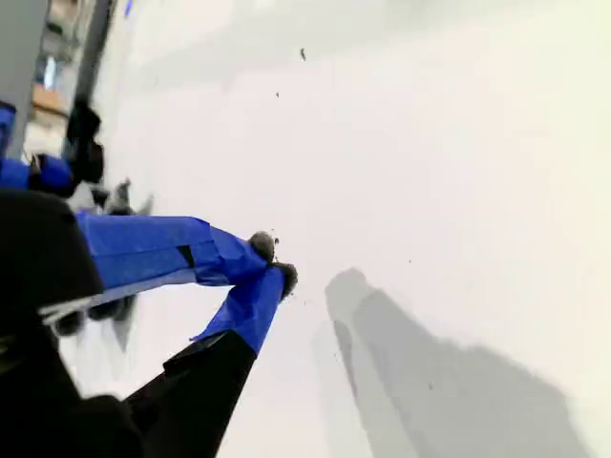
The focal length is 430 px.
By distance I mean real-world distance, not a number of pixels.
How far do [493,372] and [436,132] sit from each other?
0.226ft

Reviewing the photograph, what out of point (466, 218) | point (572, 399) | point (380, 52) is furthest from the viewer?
point (380, 52)

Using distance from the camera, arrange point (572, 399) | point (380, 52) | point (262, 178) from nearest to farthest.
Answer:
point (572, 399), point (380, 52), point (262, 178)

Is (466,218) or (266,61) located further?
(266,61)

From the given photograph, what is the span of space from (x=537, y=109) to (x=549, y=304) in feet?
0.159

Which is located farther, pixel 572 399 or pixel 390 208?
pixel 390 208

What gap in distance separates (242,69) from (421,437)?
0.192 meters

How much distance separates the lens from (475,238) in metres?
0.114

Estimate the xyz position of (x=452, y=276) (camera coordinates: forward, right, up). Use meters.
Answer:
(0.117, 0.039, -0.013)

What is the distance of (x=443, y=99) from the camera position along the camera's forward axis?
0.428ft

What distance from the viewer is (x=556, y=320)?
0.095m

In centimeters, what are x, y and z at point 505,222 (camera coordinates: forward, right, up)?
(10.9, 4.9, 0.1)

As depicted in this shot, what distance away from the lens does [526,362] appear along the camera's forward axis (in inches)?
3.87

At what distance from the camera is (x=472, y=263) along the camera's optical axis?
0.372 feet

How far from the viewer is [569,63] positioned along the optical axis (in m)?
0.105

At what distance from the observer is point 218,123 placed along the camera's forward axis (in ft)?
0.792

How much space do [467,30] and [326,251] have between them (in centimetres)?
8.3

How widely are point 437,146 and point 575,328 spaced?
2.42 inches

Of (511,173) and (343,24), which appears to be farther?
(343,24)

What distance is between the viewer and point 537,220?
4.06 inches

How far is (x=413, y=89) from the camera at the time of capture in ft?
0.459

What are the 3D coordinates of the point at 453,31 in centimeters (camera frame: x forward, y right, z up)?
(13.3, 4.4, 6.0)

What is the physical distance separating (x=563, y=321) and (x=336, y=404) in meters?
0.075
